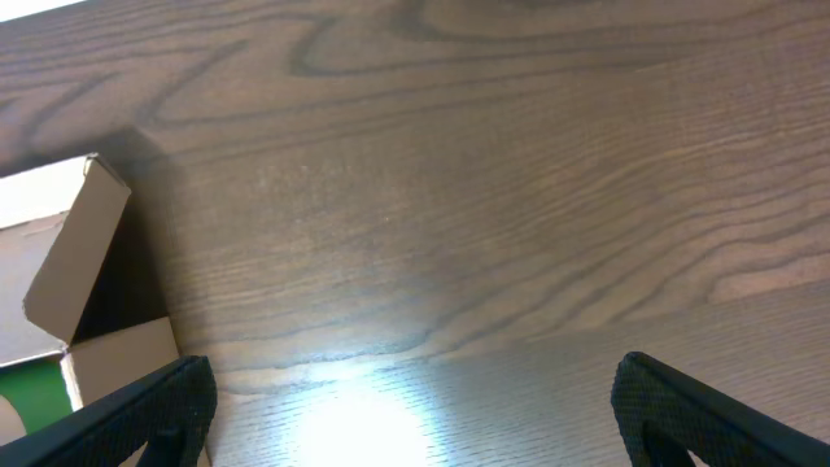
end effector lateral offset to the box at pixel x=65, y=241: Left: 22 centimetres
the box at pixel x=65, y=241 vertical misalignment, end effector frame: Down: 5 centimetres
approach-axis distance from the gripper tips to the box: 17 centimetres
